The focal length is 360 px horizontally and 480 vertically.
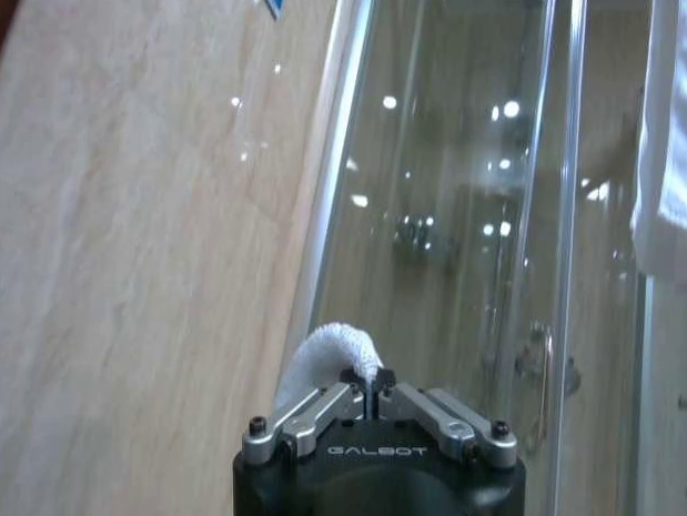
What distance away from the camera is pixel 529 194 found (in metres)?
0.856

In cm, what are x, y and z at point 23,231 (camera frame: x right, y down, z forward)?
(-24.0, -1.5, 27.1)

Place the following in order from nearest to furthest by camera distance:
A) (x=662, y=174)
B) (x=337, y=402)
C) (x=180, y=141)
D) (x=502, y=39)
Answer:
(x=337, y=402)
(x=180, y=141)
(x=662, y=174)
(x=502, y=39)

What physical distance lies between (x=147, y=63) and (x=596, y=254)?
112.5cm

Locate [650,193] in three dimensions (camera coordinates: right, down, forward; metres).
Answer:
(0.502, -0.079, 0.578)

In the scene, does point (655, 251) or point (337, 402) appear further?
point (655, 251)

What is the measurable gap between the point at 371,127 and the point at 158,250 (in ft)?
1.563

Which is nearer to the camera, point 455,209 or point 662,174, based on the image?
point 662,174

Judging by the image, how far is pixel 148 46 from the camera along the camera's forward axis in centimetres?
34.6

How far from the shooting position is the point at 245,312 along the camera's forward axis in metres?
0.529

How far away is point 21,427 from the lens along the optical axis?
0.281m

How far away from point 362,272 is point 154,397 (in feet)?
1.244

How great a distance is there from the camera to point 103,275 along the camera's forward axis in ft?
1.076

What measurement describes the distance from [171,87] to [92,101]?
3.32 inches

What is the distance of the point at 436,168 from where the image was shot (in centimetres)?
87.2

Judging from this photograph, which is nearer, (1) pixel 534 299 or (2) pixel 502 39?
(1) pixel 534 299

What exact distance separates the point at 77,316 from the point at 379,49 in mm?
673

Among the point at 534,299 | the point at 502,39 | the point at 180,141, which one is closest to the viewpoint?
the point at 180,141

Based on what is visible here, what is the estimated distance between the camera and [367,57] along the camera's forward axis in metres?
0.767

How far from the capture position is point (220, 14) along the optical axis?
425mm

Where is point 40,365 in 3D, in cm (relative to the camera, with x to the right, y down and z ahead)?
(-24.3, 6.5, 28.9)

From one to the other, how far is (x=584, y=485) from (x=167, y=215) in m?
1.117

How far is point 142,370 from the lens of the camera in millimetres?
376
